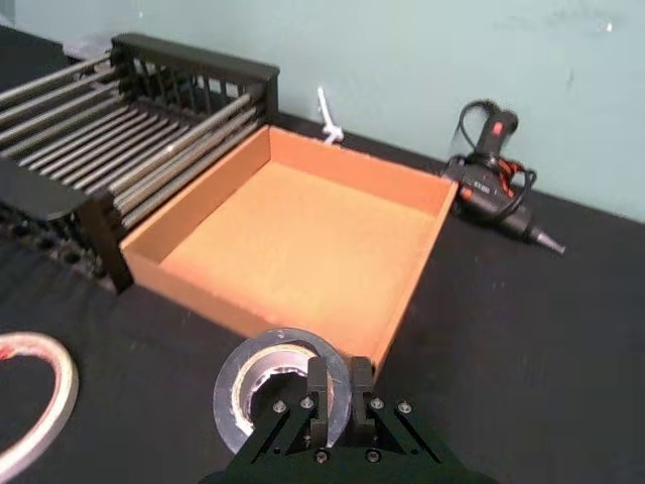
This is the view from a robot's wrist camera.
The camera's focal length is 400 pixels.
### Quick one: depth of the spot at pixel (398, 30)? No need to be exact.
approximately 393 millimeters

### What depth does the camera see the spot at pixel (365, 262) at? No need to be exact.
approximately 329 millimeters

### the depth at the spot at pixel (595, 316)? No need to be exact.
approximately 300 millimeters

